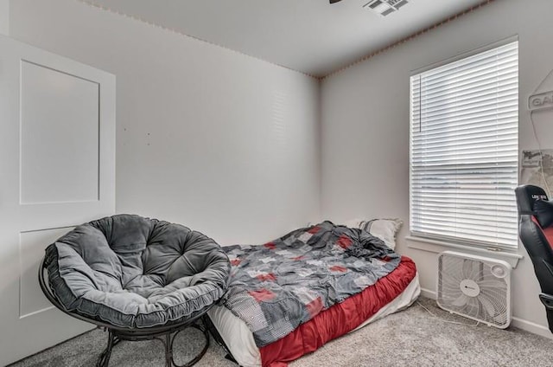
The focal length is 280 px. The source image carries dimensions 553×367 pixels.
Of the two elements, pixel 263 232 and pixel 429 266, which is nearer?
pixel 429 266

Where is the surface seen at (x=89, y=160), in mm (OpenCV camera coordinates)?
(-1332, -163, 2004)

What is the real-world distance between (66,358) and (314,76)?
365 centimetres

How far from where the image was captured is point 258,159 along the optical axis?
3.20 m

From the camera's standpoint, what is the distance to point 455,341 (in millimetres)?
1870

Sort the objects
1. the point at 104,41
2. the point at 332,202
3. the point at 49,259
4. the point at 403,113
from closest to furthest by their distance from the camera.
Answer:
the point at 49,259, the point at 104,41, the point at 403,113, the point at 332,202

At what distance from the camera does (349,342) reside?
1868mm

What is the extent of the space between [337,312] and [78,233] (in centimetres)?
171

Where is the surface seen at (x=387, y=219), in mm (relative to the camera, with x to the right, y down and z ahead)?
(1154, 373, 2924)

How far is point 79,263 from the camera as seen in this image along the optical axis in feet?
4.85

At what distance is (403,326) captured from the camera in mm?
2066

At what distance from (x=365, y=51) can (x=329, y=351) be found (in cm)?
286

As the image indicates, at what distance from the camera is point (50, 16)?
6.55ft

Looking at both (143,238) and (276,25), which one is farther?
(276,25)

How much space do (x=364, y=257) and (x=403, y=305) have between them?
0.48 m

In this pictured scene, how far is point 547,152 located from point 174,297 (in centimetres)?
254

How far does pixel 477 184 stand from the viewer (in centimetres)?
231

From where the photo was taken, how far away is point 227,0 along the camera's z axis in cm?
215

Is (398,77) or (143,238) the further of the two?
(398,77)

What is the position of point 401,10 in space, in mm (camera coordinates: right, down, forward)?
(1027, -1418, 2314)

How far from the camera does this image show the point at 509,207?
6.99 ft

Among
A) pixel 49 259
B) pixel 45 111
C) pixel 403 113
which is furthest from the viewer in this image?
pixel 403 113

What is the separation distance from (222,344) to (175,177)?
4.91 feet
